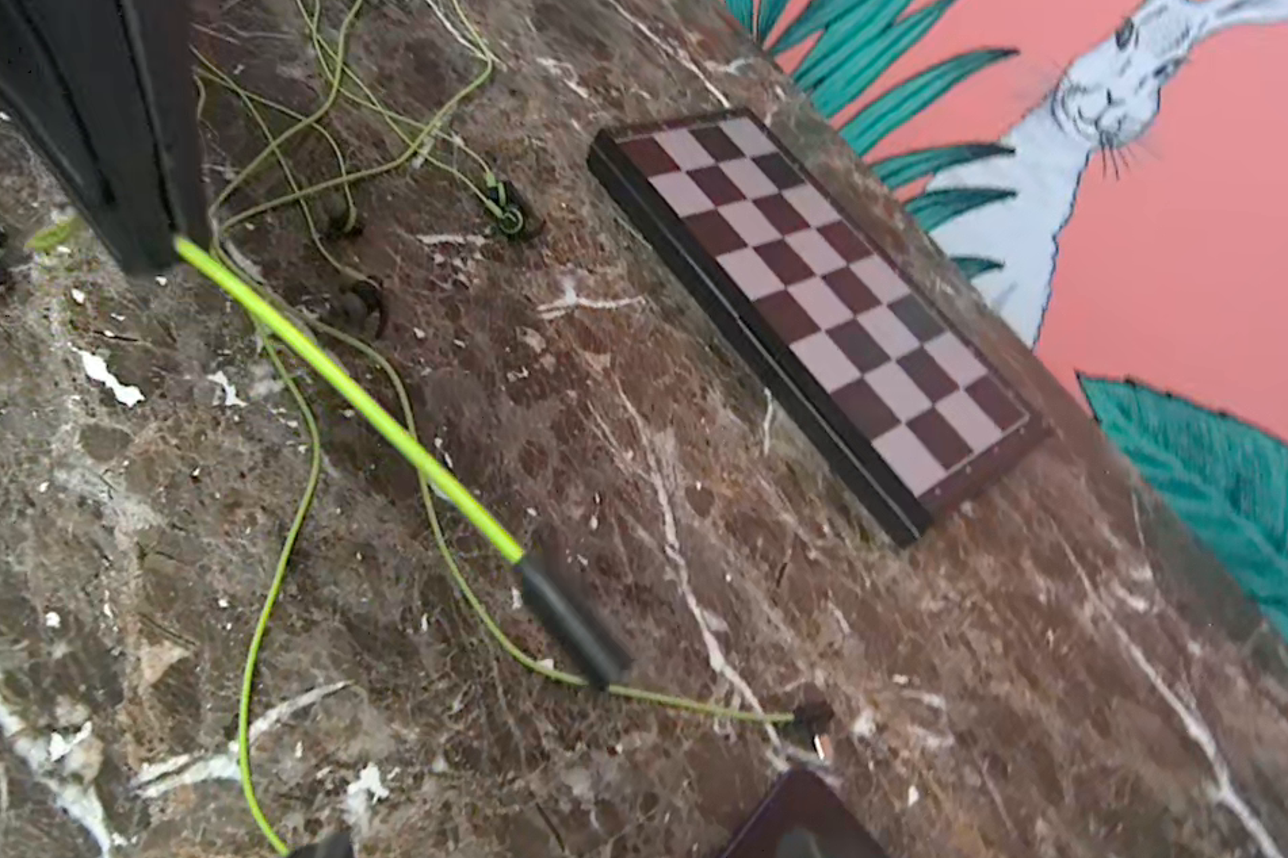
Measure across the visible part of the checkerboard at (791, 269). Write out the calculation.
Physical span ≈ 27.3 cm
Edge pixels: (666, 121), (978, 491)
Span in pixels = √((978 - 666)² + (491 - 121)²) = 484 px
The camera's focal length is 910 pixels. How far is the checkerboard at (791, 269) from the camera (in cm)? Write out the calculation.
Depth = focal length · physical span / span in pixels = 910 · 27.3 / 484 = 51.3 cm
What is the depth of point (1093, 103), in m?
0.616
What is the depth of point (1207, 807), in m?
0.437
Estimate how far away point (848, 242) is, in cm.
56.9
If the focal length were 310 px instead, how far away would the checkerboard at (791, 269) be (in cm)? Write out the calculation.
Depth = focal length · physical span / span in pixels = 310 · 27.3 / 484 = 17.5 cm
